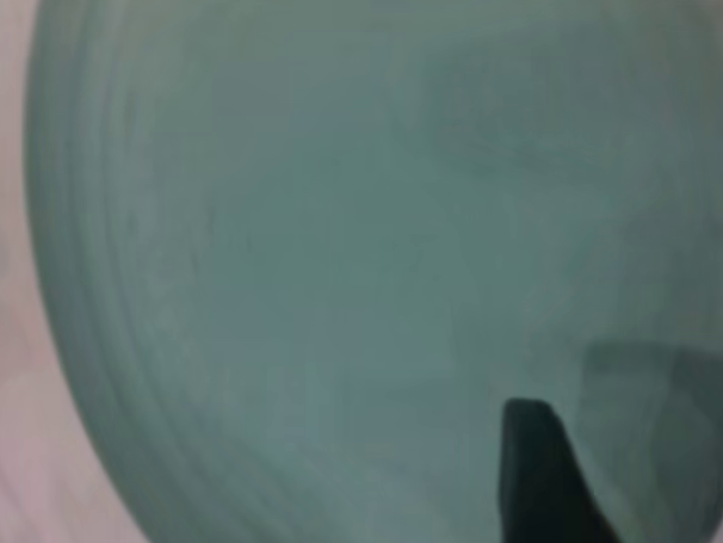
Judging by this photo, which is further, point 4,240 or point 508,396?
point 4,240

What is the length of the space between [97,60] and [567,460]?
0.601ft

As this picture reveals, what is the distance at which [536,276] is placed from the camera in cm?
14.6

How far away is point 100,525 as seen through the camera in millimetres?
284

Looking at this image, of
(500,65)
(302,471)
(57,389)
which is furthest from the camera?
(57,389)

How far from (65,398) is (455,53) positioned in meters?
0.213

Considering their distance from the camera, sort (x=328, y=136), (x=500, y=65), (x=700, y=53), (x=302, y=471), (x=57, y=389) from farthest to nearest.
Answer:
(x=57, y=389) > (x=302, y=471) > (x=328, y=136) > (x=500, y=65) > (x=700, y=53)

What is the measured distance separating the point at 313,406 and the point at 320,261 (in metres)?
0.039

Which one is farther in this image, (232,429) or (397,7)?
(232,429)

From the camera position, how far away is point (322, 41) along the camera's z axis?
16.9 cm

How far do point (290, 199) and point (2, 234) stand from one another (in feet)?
0.555

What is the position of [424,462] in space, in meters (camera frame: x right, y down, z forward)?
(0.015, 0.045, 0.170)

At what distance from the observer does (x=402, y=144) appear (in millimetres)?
160

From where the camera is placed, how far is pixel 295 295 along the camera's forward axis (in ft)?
0.615

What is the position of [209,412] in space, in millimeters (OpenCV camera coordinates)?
(-45, 42, 215)

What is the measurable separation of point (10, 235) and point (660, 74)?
254mm

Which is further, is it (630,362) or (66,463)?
(66,463)

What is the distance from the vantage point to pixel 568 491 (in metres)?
0.095

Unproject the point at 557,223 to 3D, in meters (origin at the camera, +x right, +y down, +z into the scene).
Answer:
(0.038, -0.009, 0.141)

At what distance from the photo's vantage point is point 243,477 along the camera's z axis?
21.0 centimetres

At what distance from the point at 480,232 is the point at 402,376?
41mm

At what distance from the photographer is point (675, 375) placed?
0.436ft

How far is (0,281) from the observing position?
30.4 cm
